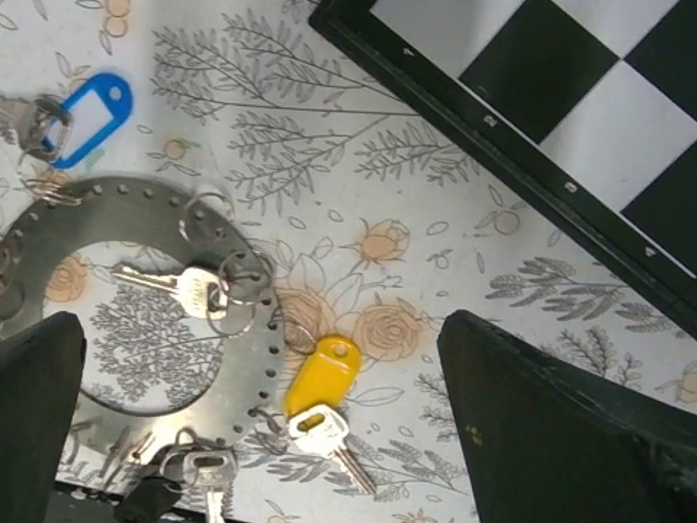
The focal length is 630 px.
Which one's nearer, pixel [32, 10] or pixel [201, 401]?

Pixel [32, 10] is nearer.

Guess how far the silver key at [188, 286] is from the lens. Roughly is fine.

I'd estimate 26 centimeters.

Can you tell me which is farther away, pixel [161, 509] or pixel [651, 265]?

Pixel [161, 509] sits farther back.

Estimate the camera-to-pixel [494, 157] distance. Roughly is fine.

The depth is 22 centimeters.

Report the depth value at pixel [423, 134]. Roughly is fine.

Its depth is about 24 centimeters.

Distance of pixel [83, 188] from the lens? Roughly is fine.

The camera is 25 centimeters from pixel [83, 188].

